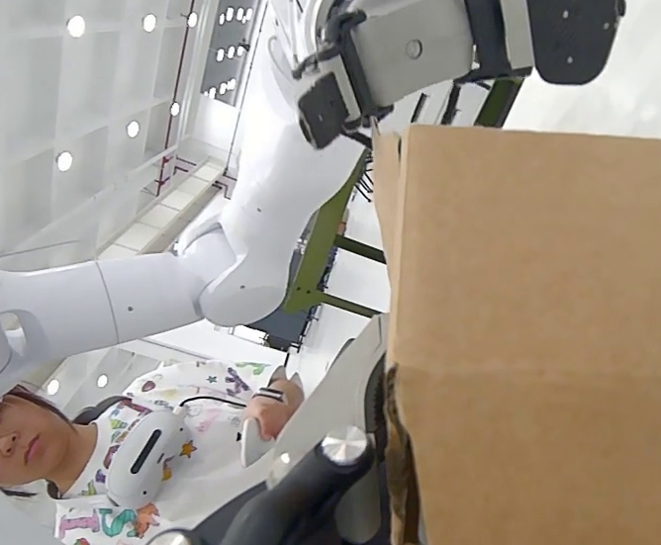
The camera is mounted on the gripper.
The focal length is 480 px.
| nearer to lens (the point at x=5, y=328 / the point at x=146, y=392) | the point at x=5, y=328 |
| the point at x=134, y=145 z-depth | 693.1 cm |
| viewer distance to the point at x=334, y=68 | 21.1 cm |
